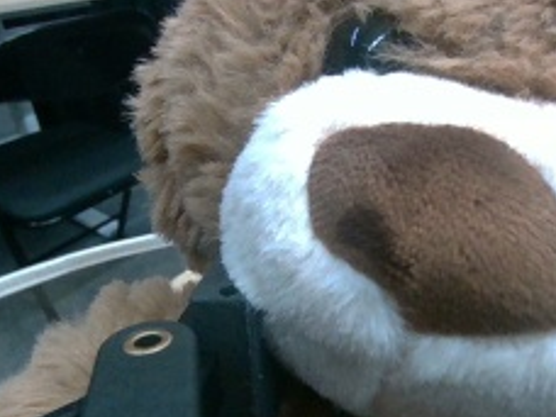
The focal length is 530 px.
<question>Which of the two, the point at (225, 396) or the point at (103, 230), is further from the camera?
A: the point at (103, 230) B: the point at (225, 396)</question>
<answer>A</answer>
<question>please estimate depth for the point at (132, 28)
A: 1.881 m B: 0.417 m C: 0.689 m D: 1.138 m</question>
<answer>D</answer>
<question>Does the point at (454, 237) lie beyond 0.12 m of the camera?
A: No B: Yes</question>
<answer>A</answer>
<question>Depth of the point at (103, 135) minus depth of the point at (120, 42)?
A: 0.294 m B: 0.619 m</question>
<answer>A</answer>
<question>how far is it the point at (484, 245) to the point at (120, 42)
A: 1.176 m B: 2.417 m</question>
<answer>A</answer>
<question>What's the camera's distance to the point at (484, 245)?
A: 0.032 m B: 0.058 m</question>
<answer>B</answer>
